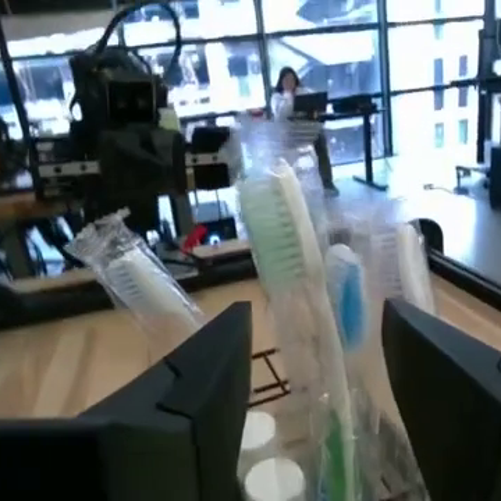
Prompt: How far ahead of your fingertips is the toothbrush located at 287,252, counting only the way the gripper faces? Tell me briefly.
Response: 2.0 cm along the approach axis.

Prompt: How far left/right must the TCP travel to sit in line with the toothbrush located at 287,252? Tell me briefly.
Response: Probably 0.9 cm to the left.

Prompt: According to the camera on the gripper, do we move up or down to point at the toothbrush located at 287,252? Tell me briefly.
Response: Up.

